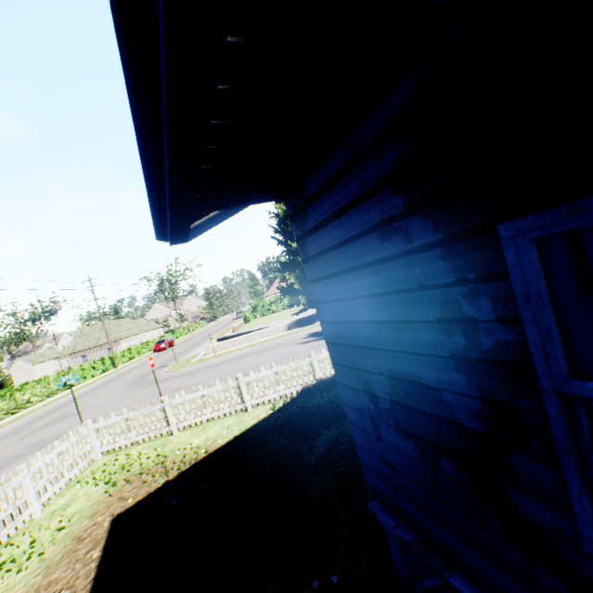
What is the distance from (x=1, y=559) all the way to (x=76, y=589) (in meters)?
2.84

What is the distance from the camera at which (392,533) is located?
9.46ft

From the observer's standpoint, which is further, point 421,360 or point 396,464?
point 396,464

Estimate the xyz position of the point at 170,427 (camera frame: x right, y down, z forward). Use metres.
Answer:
(-4.08, 4.26, 9.64)

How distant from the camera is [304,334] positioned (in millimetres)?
21953

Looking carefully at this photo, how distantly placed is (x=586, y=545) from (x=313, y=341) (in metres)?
16.8

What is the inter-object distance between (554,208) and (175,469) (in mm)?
8628

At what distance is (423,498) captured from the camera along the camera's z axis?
246 centimetres

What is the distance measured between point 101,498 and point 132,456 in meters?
1.97

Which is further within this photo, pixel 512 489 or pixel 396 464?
pixel 396 464

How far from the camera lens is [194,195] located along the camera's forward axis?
2068 mm

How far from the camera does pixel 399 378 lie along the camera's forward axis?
2.30 meters

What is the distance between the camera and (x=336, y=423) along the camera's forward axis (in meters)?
7.25

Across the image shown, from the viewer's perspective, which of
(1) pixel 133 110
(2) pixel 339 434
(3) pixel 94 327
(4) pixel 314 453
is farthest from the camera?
(3) pixel 94 327

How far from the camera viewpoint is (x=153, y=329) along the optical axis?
236 feet

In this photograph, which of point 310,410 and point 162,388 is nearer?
point 310,410

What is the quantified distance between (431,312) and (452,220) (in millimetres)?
578

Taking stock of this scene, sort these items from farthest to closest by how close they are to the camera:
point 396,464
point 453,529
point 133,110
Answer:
point 396,464, point 453,529, point 133,110

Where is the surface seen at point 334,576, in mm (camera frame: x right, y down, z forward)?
(458, 3338, 3531)

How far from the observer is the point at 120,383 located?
2423cm

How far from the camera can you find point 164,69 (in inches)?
39.0

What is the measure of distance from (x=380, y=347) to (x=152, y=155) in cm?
205

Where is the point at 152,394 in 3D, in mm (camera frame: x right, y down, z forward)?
(-8064, 5471, 16594)
